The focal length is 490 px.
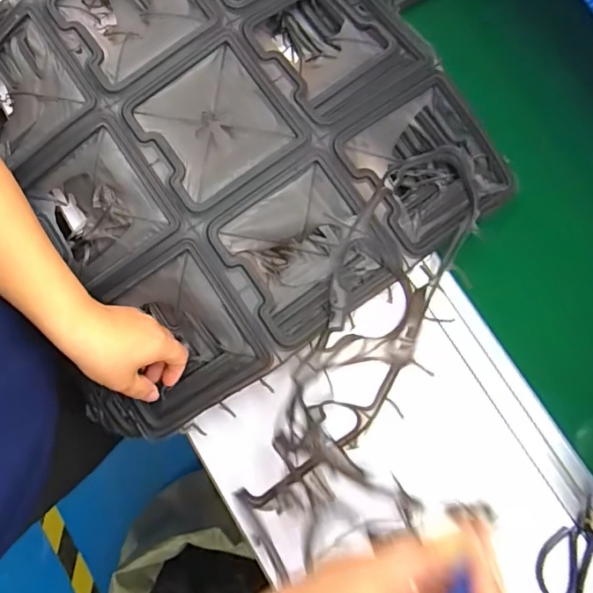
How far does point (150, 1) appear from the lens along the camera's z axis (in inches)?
18.61

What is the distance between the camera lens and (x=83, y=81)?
18.10 inches

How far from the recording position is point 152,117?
0.481 meters

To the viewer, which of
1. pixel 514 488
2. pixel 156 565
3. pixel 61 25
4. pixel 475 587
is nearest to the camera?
pixel 475 587

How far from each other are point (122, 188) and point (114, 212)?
2.8cm

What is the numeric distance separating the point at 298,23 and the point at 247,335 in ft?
1.164

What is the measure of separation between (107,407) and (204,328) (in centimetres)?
14.9

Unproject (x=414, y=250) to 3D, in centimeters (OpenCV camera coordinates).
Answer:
(11.0, -5.2, 53.4)

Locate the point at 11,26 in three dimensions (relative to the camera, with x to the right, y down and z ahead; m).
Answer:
(-0.318, -0.301, 0.454)

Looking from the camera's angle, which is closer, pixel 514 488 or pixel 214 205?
pixel 214 205

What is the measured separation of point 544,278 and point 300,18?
18.84 inches

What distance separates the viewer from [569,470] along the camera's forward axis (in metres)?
0.616

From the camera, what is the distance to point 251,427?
0.569 m

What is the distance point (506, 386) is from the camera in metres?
0.606

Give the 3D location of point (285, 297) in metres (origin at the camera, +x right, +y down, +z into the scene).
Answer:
(-0.018, -0.003, 0.515)

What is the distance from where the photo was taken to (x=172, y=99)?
0.483 m

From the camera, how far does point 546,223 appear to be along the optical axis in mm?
747

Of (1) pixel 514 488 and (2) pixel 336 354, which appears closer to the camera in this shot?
(2) pixel 336 354

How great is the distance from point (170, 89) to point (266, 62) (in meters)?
0.107

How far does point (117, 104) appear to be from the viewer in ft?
1.536

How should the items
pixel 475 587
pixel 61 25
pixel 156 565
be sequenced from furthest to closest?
pixel 156 565
pixel 61 25
pixel 475 587

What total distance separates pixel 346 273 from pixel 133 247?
0.708 feet

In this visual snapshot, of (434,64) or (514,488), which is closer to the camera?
(434,64)
